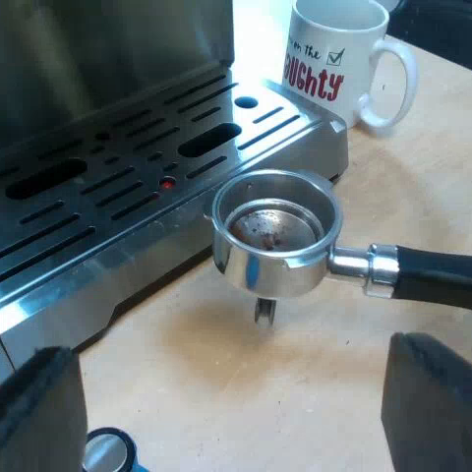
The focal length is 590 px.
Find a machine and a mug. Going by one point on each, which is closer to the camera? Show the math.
Machine: pixel (93, 177), depth ~ 38.4 cm
Mug: pixel (339, 59), depth ~ 49.1 cm
Compare the depths: 38.4 < 49.1
Closer to the camera: machine
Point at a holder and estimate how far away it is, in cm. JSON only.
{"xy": [275, 236], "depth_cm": 30.5}
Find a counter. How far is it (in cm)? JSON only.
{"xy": [221, 374], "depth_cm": 35.0}
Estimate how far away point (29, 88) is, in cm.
38.5
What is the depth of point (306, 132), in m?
0.437
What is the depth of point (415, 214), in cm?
46.6
